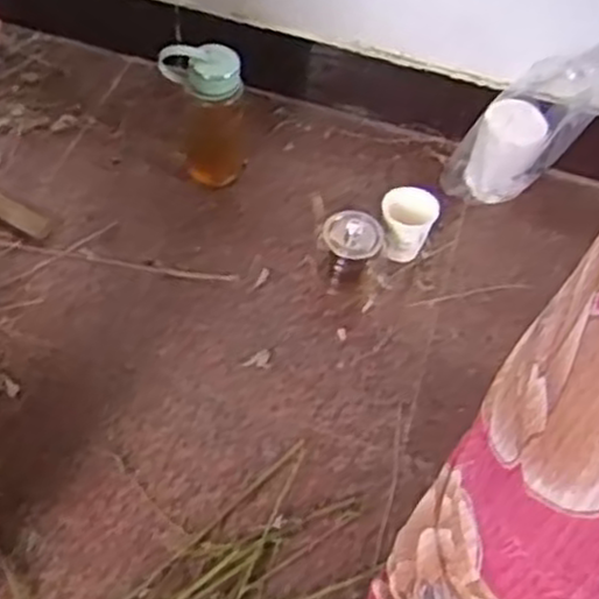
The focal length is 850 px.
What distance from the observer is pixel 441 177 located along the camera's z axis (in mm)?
1249

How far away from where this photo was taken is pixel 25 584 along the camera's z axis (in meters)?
0.870

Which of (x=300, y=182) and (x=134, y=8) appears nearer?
(x=300, y=182)

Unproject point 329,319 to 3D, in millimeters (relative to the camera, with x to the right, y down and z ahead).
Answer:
(38, 26, 1093)

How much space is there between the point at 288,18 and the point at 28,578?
835mm

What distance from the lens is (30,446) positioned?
0.959 meters

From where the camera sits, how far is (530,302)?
1146mm

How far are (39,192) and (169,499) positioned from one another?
1.668 feet

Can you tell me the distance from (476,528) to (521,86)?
35.99 inches

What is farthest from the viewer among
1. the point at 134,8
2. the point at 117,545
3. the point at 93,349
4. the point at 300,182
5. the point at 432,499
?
the point at 134,8

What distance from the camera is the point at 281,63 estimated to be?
4.295 feet

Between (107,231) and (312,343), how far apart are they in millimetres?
322

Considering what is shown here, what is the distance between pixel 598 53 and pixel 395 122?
362 mm

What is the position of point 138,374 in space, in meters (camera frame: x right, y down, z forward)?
(-0.198, 0.092, 1.042)

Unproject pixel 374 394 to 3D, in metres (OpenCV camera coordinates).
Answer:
(0.092, 0.116, 1.034)

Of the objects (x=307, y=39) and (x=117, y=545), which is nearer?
(x=117, y=545)

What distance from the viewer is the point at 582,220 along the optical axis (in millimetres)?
1221

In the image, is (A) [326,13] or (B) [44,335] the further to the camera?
(A) [326,13]

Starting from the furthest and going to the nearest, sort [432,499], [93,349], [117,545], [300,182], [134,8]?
[134,8], [300,182], [93,349], [117,545], [432,499]

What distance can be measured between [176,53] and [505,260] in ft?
1.716

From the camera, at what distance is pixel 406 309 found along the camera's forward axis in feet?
3.663

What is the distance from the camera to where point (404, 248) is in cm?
113.3

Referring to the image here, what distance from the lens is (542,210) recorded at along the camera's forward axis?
122.8cm
